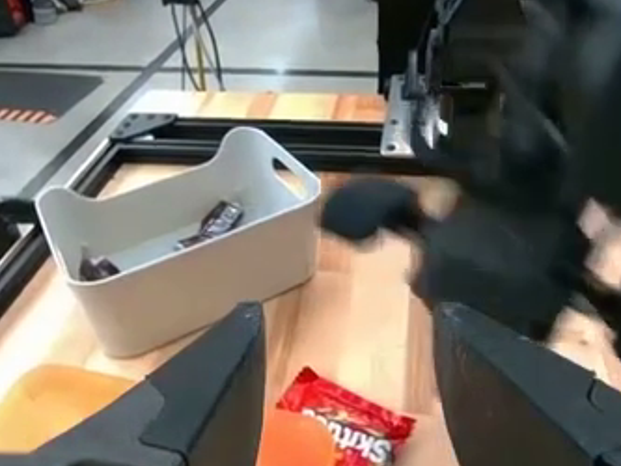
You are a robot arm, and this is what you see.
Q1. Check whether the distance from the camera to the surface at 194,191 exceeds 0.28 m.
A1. yes

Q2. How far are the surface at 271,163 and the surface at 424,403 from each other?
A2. roughly 0.235 m

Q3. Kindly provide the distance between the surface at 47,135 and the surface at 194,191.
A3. It comes to 2.279 m.

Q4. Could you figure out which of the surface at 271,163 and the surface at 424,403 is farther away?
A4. The more distant is the surface at 271,163.

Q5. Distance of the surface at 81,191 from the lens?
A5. Close to 0.580 m.

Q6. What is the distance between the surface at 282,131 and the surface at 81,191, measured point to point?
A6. Around 0.218 m, point to point.

